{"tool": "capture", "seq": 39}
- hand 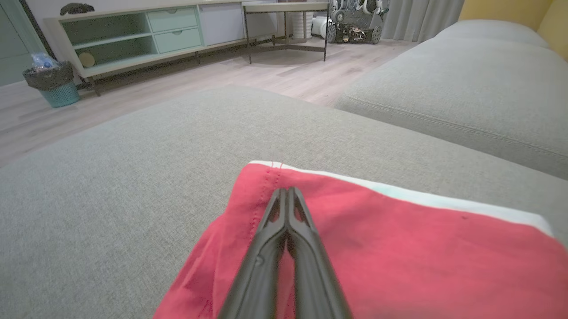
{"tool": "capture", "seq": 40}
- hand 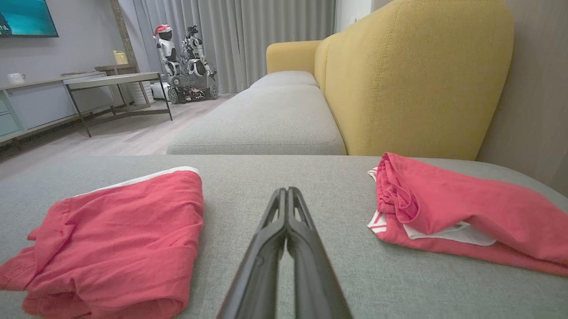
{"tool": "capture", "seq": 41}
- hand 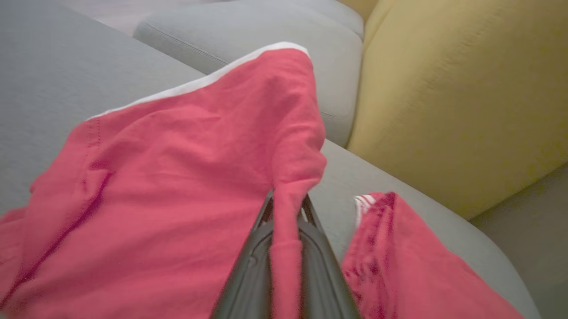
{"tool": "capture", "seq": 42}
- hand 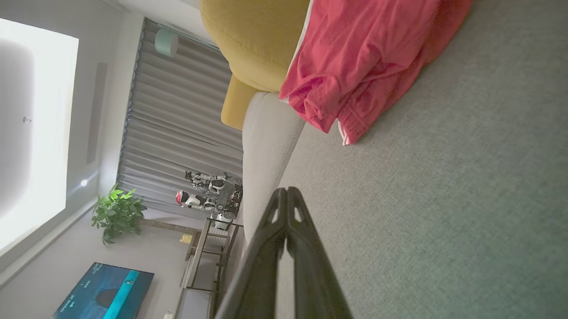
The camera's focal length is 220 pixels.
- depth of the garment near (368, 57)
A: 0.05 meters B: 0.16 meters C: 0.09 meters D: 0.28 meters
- B
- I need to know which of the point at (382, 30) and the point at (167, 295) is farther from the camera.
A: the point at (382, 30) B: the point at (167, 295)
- B
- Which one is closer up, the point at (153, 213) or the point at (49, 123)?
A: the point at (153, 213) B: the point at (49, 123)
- B
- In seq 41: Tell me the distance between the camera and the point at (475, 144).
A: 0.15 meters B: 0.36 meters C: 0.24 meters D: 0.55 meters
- B
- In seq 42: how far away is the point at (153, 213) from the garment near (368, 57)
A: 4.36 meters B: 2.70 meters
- A
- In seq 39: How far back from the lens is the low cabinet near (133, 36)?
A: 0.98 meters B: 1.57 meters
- B
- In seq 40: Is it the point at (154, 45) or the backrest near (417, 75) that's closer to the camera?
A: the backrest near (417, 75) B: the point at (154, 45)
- A
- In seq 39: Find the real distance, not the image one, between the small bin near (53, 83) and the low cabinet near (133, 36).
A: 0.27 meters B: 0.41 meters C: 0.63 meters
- C
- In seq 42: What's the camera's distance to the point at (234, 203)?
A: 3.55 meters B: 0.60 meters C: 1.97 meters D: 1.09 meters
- A
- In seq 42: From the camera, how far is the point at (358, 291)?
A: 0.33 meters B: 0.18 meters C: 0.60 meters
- B
